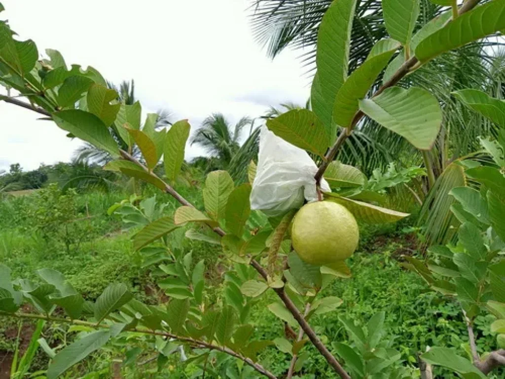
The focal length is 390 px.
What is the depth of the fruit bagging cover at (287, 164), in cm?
39.4
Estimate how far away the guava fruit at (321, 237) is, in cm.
34.1
